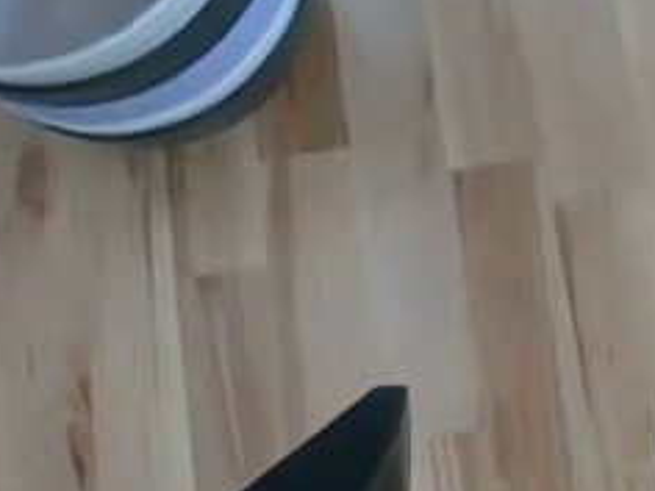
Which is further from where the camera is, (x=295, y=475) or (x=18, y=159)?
(x=18, y=159)

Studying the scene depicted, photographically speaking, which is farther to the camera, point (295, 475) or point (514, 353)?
point (514, 353)

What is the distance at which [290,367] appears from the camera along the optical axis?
41.5 centimetres

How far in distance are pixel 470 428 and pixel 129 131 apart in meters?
0.188

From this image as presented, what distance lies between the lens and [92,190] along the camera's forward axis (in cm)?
45.0

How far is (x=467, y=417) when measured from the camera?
395 millimetres

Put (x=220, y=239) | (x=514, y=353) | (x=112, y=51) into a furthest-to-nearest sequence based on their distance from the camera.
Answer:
(x=220, y=239)
(x=514, y=353)
(x=112, y=51)

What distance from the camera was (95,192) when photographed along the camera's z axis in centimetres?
45.0

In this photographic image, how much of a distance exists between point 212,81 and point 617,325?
7.91 inches

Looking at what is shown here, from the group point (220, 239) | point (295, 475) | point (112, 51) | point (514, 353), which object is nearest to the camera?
point (295, 475)

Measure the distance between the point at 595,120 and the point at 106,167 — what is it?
233 mm

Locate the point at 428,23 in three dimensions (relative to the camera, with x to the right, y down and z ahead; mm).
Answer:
(50, -107, 434)

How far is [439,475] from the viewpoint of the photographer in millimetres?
392

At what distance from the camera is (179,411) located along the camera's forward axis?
16.56 inches

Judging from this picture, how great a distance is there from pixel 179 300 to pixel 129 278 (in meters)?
0.027

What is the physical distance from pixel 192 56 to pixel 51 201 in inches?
6.20

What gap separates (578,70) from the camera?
41.5 cm

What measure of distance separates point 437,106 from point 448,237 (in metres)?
0.063

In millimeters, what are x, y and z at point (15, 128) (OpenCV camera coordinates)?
(-149, -56, 464)

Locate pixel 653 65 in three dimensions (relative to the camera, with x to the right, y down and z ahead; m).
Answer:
(0.154, -0.085, 0.409)

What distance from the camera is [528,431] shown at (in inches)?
15.28

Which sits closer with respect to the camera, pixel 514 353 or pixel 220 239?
pixel 514 353

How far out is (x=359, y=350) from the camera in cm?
41.0
